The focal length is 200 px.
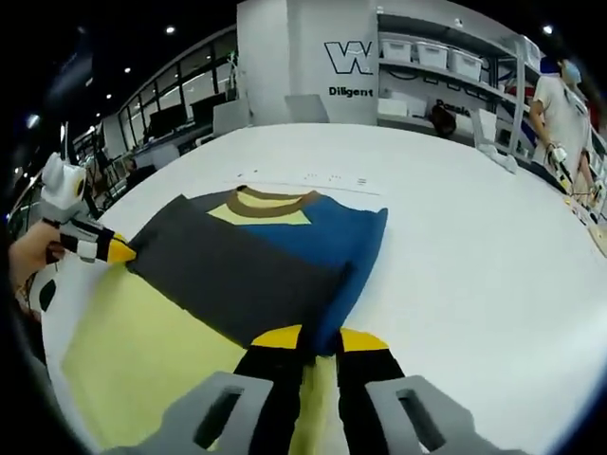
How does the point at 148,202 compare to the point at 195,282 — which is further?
the point at 148,202

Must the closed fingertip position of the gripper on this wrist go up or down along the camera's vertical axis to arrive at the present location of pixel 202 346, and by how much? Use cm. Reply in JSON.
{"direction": "down", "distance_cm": 2.9}

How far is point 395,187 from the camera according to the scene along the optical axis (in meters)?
0.292

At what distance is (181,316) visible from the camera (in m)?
0.138

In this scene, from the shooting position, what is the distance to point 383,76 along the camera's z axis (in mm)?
1639

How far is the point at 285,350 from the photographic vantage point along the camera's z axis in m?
0.079

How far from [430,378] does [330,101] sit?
2616 millimetres

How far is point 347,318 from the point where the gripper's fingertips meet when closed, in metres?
0.020

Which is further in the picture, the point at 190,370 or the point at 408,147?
the point at 408,147

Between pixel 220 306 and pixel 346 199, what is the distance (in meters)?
0.205

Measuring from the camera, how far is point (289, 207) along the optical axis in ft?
0.827

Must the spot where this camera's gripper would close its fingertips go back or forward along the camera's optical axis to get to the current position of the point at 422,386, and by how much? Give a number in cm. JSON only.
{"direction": "back", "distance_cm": 7.9}

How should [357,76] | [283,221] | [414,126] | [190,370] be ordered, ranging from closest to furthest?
[190,370]
[283,221]
[414,126]
[357,76]

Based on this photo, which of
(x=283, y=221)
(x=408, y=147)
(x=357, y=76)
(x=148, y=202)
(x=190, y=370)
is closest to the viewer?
(x=190, y=370)

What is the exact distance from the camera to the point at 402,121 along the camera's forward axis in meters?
1.468

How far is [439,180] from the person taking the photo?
12.36 inches

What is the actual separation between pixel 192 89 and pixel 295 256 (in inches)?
173.76

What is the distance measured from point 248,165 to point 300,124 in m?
0.527

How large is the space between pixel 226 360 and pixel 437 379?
15.0cm

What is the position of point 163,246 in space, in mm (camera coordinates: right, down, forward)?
(-192, 13, 202)

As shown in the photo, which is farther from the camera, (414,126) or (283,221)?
(414,126)

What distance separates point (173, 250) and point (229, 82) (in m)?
2.581

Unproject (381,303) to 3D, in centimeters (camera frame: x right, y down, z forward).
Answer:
(5.4, 5.3, 14.7)

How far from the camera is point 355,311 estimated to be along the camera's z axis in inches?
5.69

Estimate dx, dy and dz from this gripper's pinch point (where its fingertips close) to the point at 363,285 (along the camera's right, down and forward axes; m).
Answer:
(0.028, -0.016, 0.026)

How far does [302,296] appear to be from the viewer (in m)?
0.147

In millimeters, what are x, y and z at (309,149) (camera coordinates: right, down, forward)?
(-12, -218, 462)
